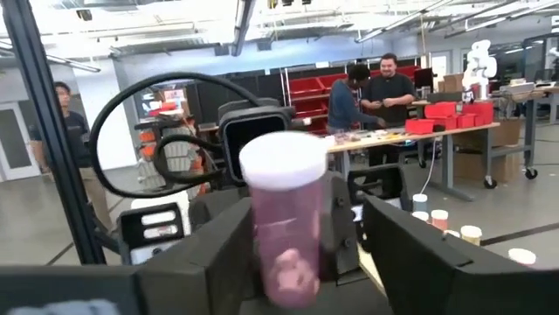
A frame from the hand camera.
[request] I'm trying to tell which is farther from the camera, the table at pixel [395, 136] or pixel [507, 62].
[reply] pixel [507, 62]
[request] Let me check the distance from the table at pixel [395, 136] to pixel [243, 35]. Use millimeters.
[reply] 3001 millimeters
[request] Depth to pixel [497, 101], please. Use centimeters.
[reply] 297.9 centimeters
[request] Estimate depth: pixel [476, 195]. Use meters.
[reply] 2.996 meters
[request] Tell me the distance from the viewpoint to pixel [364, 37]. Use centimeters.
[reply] 505.4 centimeters
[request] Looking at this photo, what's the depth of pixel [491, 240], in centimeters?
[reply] 220.1 centimeters
